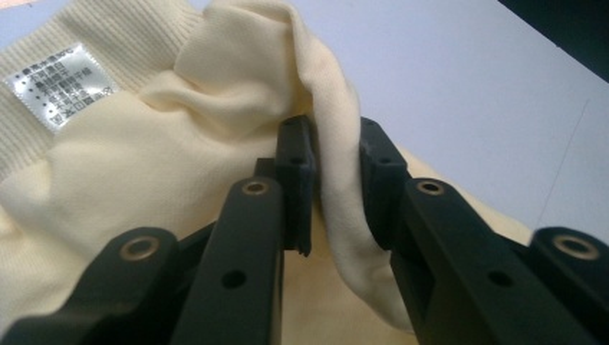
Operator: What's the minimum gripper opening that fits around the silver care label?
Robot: approximately 0.03 m
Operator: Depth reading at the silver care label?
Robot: approximately 0.14 m
